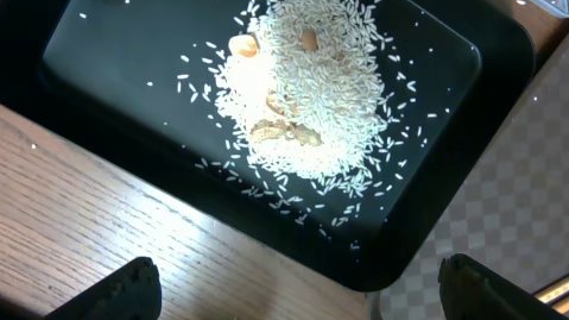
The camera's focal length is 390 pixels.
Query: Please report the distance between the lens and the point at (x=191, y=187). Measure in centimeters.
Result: 24.9 cm.
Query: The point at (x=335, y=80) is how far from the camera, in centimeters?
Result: 24.8 cm.
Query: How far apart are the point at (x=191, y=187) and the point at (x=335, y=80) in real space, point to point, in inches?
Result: 4.5 in.
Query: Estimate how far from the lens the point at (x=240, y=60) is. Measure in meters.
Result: 0.243 m.
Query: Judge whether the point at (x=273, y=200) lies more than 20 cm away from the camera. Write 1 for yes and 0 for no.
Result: 1
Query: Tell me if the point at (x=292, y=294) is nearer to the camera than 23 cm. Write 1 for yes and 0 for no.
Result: 0
